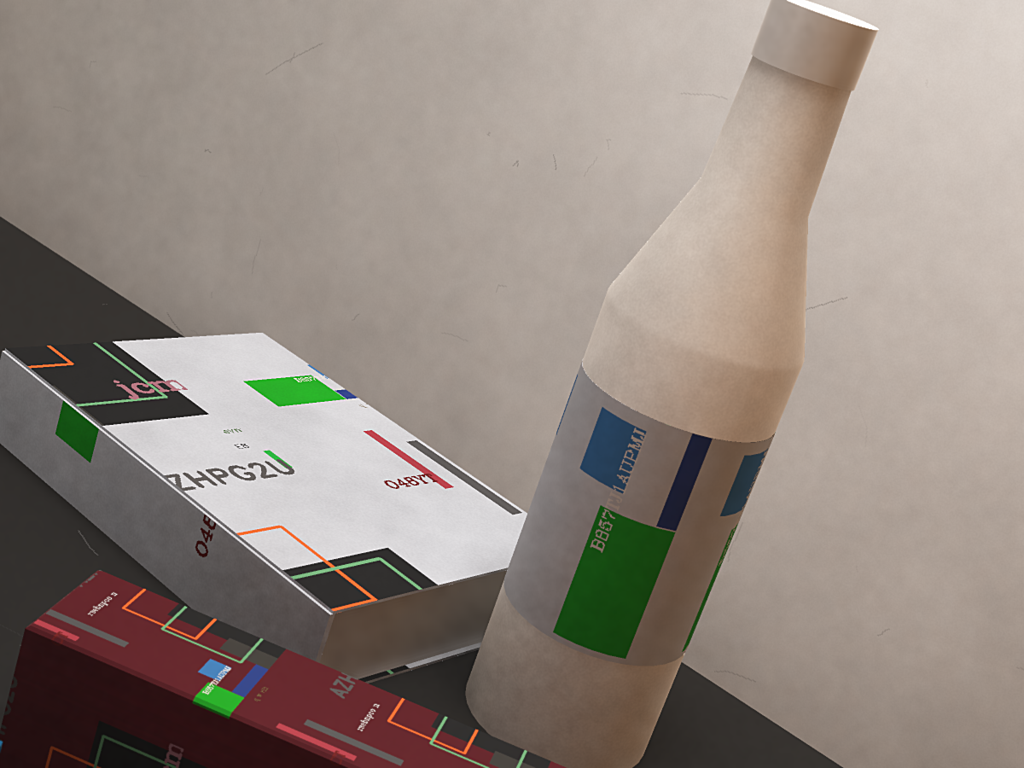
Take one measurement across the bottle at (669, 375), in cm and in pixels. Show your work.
Real size ≈ 5.9 cm
Opposite edges: (588, 343), (779, 420)
Apparent size = sqrt((779 - 588)^2 + (420 - 343)^2) = 206 px
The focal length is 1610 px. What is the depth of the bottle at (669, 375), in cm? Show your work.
Depth = focal length * real size / apparent size = 1610 * 5.9 / 206 = 46.1 cm
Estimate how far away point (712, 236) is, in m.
0.44
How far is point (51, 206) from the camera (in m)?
1.06
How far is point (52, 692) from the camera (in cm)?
38.2
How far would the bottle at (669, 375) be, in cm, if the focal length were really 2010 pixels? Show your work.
Depth = focal length * real size / apparent size = 2010 * 5.9 / 206 = 57.6 cm
